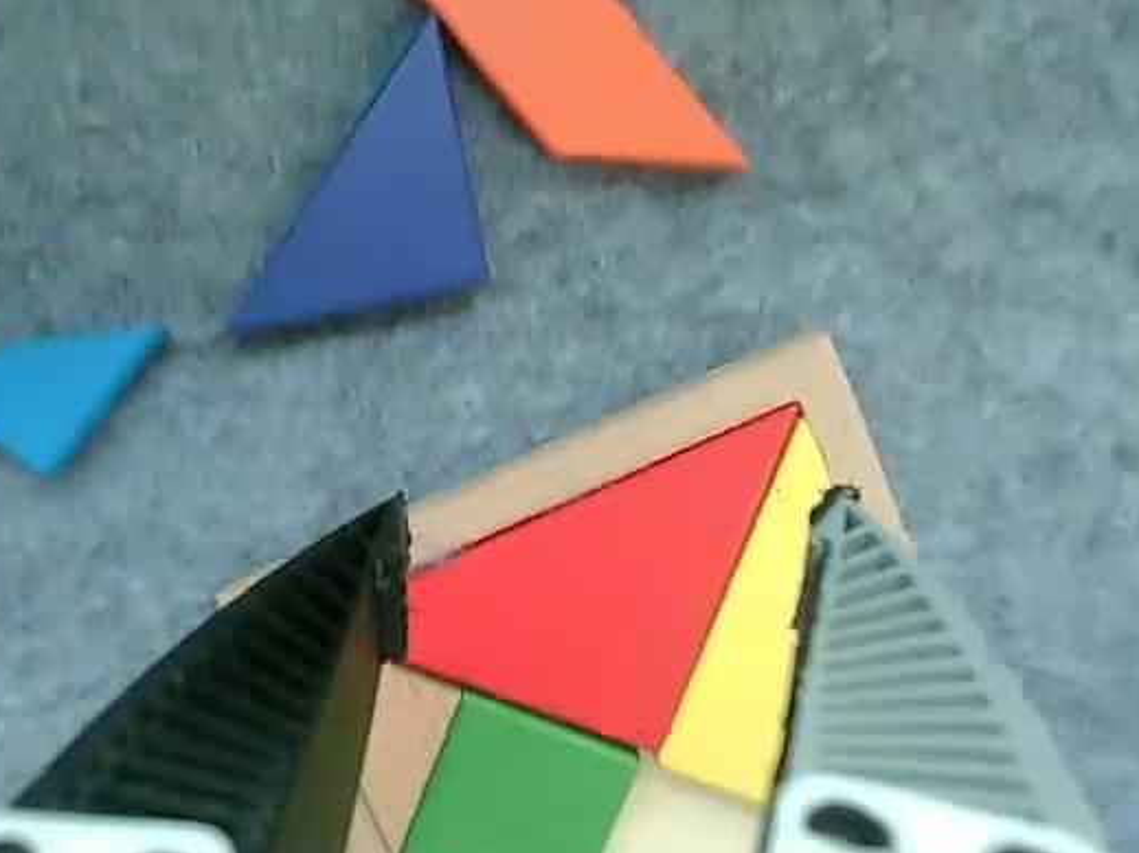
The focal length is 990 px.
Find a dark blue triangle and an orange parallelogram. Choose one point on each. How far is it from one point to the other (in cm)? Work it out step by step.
Dark blue triangle: at (376, 211), depth ~ 17.7 cm
Orange parallelogram: at (560, 42), depth ~ 17.4 cm
Offset across the image ~ 4.4 cm
Depth offset = 17.7 - 17.4 = 0.3 cm
Total distance = sqrt(offset across the image**2 + depth offset**2) = sqrt(4.4**2 + 0.3**2) = 4.4 cm
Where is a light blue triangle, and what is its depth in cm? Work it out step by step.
Location: (34, 391)
Opposite edges: (37, 341), (53, 471)
Apparent size = sqrt((53 - 37)**2 + (471 - 341)**2) = 131 px
Actual size ~ 2.4 cm
Distance from the camera = focal length * actual size / apparent size = 990 * 2.4 / 131 = 18.1 cm
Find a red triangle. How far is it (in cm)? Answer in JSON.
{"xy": [615, 593], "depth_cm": 18.2}
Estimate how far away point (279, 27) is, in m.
0.182
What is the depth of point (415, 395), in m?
0.188
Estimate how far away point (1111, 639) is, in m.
0.192
